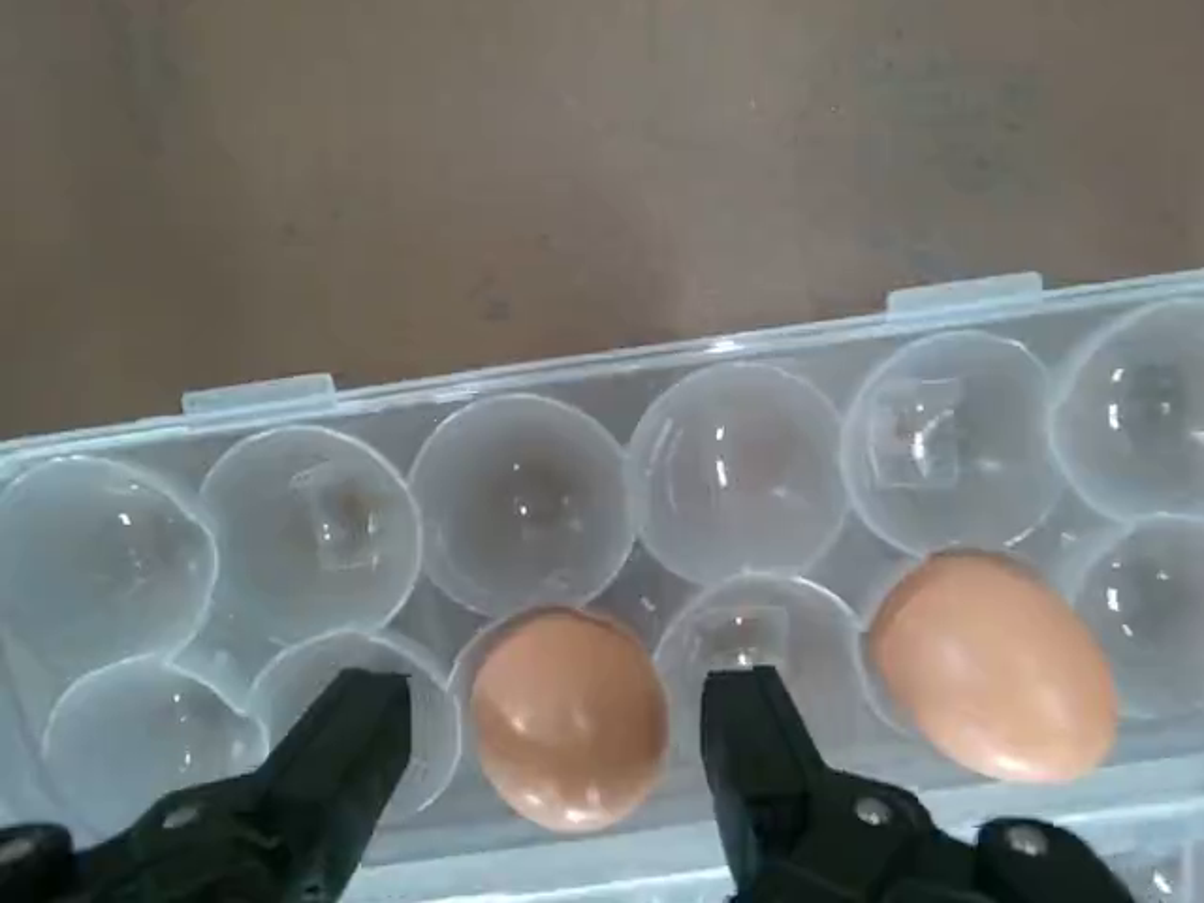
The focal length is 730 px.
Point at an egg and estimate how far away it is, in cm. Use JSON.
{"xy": [981, 649], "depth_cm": 14.9}
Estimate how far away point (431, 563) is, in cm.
16.4
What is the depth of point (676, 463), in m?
0.164
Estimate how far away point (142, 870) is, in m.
0.082
